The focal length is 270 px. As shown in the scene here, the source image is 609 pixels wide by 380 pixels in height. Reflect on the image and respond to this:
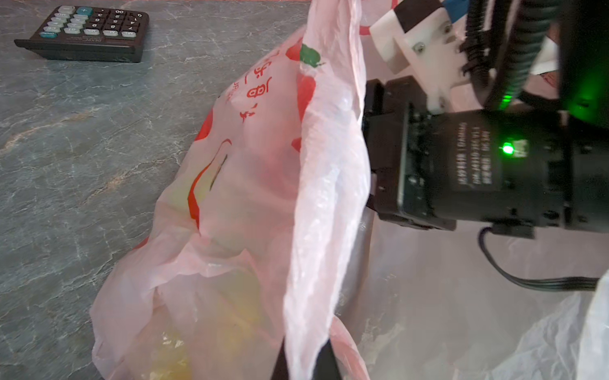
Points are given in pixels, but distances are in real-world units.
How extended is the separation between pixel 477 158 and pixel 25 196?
365 mm

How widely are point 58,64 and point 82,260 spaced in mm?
261

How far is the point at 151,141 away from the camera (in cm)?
31.5

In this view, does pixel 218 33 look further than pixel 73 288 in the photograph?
Yes

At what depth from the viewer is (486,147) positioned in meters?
0.120

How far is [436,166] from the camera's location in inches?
5.22

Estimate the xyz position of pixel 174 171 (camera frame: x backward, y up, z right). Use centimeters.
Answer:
(-30.3, 2.1, -14.3)

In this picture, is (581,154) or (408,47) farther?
(408,47)

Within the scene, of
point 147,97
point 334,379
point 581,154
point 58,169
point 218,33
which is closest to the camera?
point 334,379

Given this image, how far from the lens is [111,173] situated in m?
0.287

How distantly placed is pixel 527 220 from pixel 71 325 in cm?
30.6

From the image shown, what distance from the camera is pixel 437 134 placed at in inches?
5.29

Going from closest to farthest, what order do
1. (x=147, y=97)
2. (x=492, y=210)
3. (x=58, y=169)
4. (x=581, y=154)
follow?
(x=581, y=154)
(x=492, y=210)
(x=58, y=169)
(x=147, y=97)

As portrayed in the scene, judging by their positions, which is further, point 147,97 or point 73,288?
point 147,97

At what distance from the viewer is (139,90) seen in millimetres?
350

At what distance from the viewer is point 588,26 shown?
0.234 ft

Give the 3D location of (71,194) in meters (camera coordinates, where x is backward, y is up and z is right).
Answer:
(-0.268, -0.003, -0.226)

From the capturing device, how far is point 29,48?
313 millimetres

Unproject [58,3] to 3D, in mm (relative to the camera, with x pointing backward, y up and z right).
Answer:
(-403, 270, -378)

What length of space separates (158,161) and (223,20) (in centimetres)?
29.8

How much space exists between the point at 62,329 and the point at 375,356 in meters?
0.249

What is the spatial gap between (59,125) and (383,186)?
36.0cm

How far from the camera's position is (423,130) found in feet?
0.448
